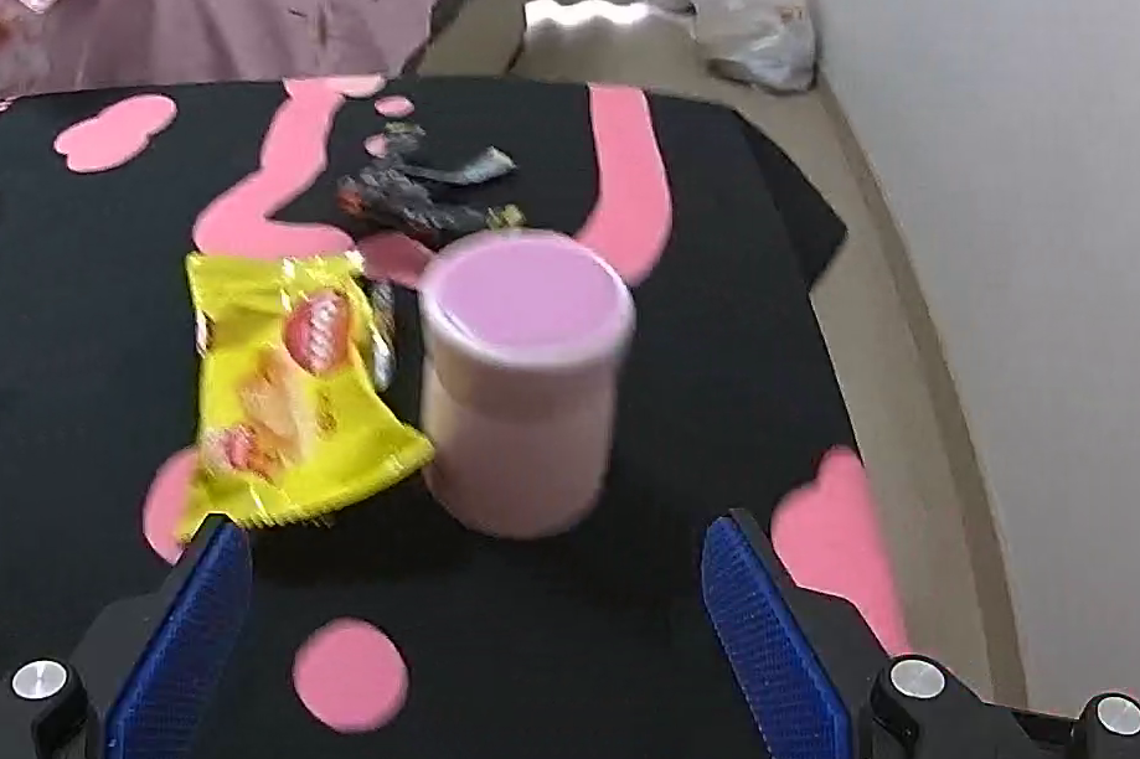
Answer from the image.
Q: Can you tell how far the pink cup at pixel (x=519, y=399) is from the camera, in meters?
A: Approximately 0.172 meters
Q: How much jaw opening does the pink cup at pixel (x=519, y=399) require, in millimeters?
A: Approximately 47 millimeters
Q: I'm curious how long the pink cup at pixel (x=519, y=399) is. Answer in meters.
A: Approximately 0.082 meters
